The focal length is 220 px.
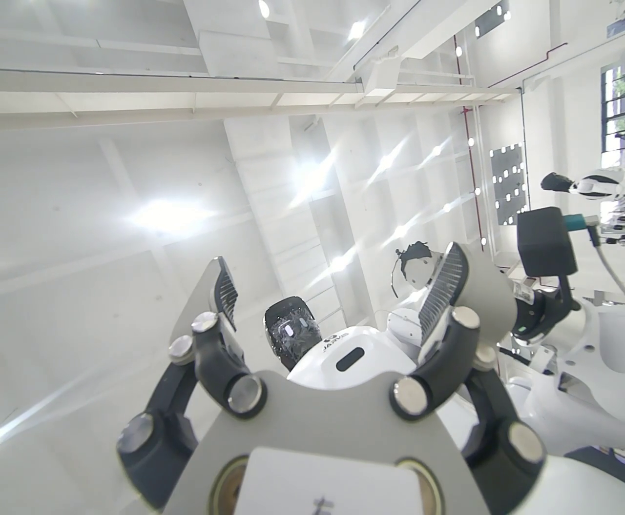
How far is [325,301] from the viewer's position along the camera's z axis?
3427mm

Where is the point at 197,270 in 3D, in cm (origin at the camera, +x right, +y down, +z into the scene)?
(-165.0, 37.1, 267.2)

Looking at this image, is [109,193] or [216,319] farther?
[109,193]

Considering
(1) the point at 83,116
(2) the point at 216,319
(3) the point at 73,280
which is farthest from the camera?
(3) the point at 73,280

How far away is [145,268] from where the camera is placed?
7.900 feet

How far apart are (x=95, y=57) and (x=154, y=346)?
2.917 m

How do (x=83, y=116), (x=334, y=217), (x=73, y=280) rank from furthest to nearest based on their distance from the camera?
(x=334, y=217) > (x=73, y=280) > (x=83, y=116)

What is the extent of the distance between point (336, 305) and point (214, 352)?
3.627 meters

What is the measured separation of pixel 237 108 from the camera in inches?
92.23

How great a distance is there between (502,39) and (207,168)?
6719 mm

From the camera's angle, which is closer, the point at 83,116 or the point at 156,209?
the point at 83,116

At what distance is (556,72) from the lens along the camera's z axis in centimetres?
430.9

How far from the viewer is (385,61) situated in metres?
2.461

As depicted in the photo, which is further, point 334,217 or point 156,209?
point 334,217

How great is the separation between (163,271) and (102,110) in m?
1.587

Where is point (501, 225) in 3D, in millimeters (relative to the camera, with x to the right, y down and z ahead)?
(5080, -472, 6478)

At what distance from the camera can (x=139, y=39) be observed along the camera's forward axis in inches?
90.03

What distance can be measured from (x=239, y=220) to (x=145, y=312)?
1455mm

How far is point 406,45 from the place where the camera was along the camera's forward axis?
239.1 cm

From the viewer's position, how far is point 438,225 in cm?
540.4

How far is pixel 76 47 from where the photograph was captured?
6.269 feet

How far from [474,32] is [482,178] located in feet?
11.084

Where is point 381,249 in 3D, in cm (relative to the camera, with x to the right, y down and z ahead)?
(99.6, 17.0, 433.1)
